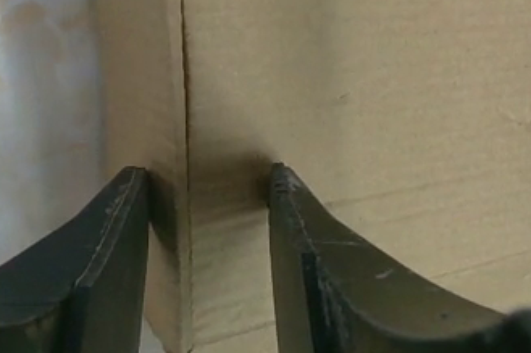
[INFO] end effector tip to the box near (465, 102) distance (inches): 3.0
